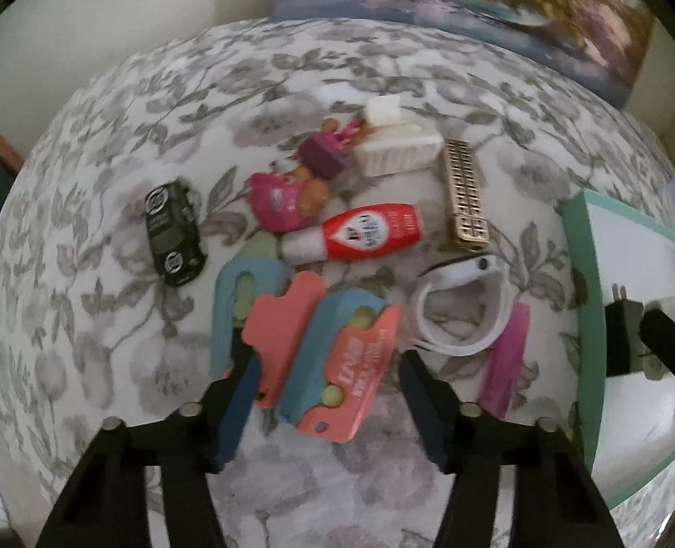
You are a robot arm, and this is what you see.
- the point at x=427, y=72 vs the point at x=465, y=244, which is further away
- the point at x=427, y=72
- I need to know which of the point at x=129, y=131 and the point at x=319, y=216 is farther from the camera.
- the point at x=129, y=131
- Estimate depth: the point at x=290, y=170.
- around 14.6 centimeters
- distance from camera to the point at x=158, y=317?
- around 15.2 centimeters
